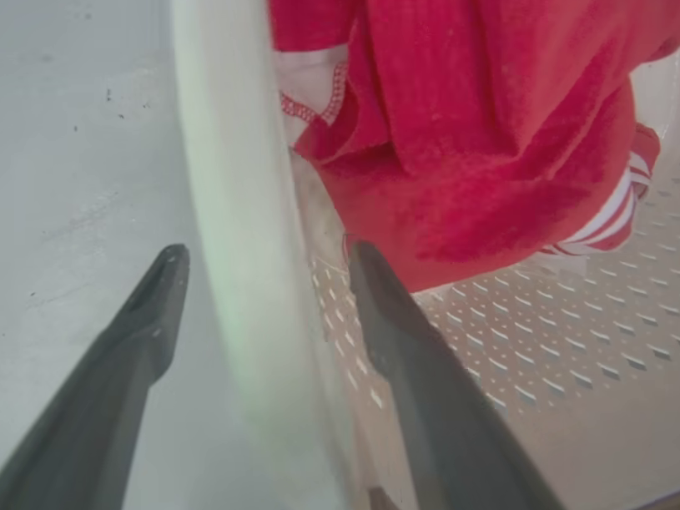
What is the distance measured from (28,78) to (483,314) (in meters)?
0.257

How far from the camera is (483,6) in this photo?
128 millimetres

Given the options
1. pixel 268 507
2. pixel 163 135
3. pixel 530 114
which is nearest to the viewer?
pixel 530 114

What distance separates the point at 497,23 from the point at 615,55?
5.0cm

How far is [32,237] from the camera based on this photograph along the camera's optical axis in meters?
0.197

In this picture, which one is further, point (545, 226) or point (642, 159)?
point (642, 159)

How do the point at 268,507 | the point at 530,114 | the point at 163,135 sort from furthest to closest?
the point at 268,507, the point at 163,135, the point at 530,114

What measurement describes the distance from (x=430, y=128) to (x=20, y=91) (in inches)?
7.37

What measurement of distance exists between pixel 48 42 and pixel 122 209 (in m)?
0.086

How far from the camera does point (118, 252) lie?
213 mm

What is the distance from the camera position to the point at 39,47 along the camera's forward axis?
16.4 cm

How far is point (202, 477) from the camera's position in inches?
10.95

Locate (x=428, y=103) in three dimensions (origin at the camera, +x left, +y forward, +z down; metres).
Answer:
(-0.031, 0.148, -0.054)

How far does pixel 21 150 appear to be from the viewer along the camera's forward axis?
179mm

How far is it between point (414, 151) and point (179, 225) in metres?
0.131

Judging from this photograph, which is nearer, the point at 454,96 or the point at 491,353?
the point at 454,96

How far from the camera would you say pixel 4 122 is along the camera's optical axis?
0.172 m

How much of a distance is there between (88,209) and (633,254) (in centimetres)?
30.1

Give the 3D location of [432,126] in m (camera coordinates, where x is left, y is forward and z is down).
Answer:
(-0.033, 0.151, -0.047)

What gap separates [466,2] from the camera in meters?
0.131

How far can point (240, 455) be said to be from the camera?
28.0cm

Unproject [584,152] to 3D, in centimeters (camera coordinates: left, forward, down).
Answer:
(-9.4, 16.8, -4.0)

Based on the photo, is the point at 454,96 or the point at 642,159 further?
the point at 642,159
